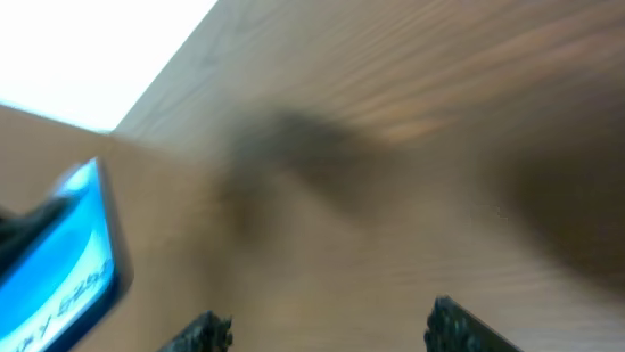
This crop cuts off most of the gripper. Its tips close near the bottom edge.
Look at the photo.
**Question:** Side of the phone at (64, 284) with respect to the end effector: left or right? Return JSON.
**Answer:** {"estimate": "left"}

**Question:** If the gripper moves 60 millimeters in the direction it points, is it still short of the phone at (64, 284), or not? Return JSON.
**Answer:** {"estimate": false}

